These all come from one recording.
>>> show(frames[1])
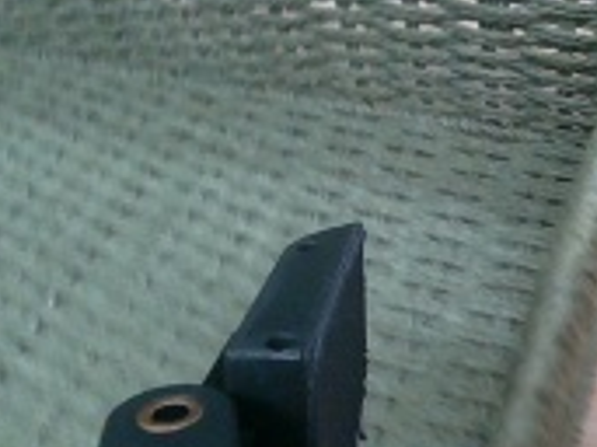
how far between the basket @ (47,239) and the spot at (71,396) Approximately 2.8 inches.
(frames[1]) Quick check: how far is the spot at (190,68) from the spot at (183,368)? Looks like 5.8 inches.
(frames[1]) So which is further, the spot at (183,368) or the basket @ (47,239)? Probably the basket @ (47,239).
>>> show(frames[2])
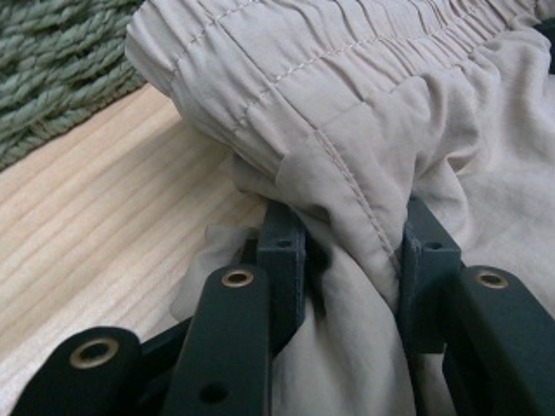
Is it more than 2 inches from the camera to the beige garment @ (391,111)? yep
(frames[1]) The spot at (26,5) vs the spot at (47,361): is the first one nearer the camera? nope
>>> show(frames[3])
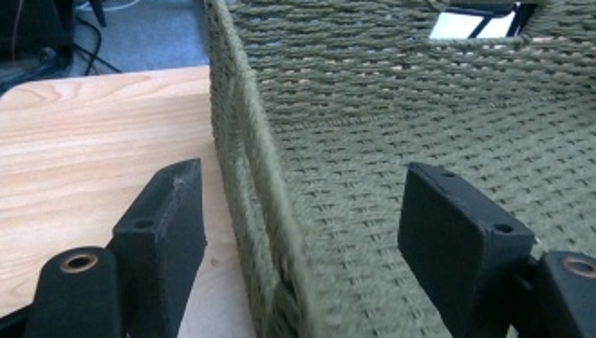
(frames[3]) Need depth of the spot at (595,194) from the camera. Depth: 11.3 inches.
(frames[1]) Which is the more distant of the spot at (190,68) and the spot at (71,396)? The spot at (190,68) is deeper.
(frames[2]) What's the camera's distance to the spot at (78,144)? It's about 5.3 inches away.
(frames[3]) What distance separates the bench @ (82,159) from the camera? 10.4 inches, roughly.
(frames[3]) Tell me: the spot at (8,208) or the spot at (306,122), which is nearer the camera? That would be the spot at (8,208).
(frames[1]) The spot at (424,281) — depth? That's 10.0 inches.
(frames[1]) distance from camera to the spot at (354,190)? I'd estimate 11.3 inches.
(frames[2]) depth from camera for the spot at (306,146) The depth is 3.1 inches.
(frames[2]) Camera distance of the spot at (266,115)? Its depth is about 3.2 inches.
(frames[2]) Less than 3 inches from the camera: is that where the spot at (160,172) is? nope
